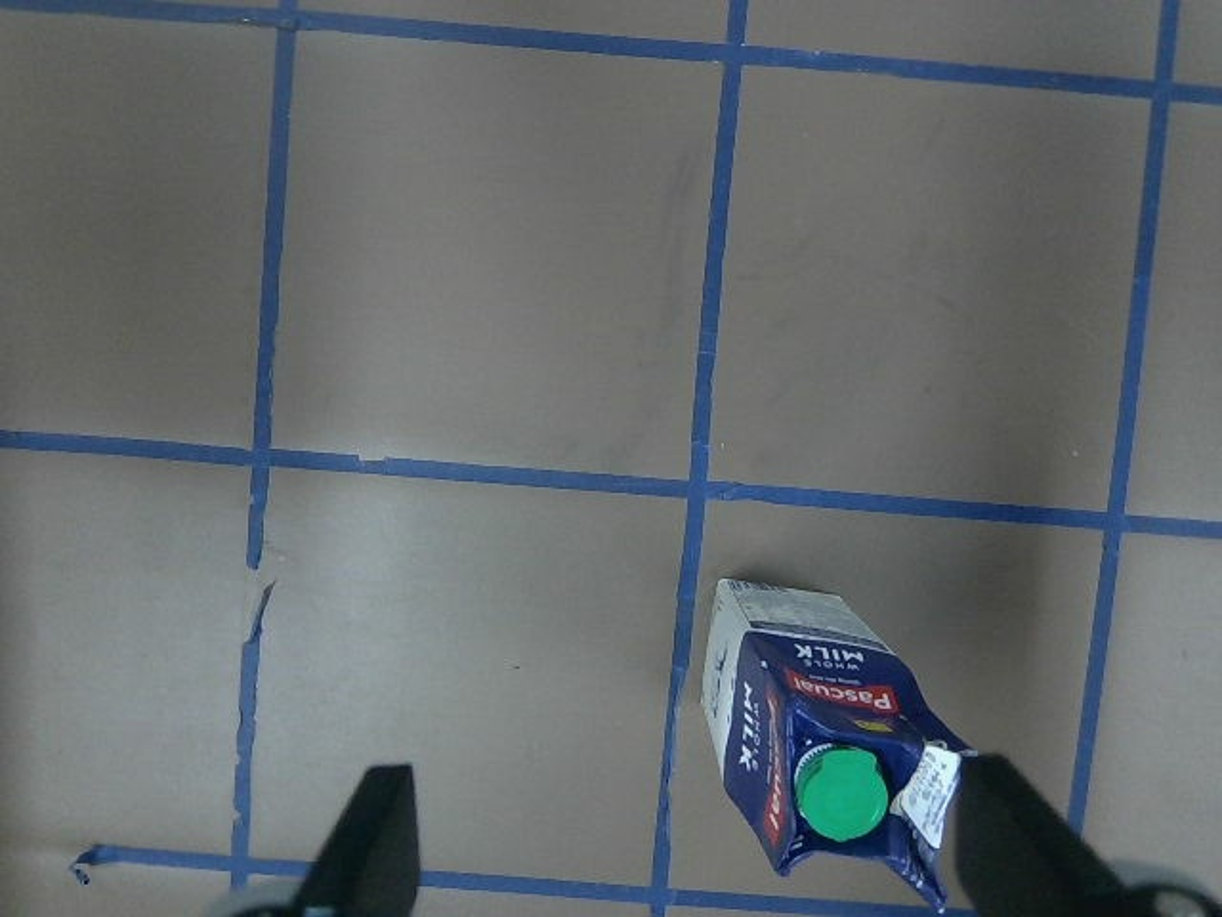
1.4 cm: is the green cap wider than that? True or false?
True

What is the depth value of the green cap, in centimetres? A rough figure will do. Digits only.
31

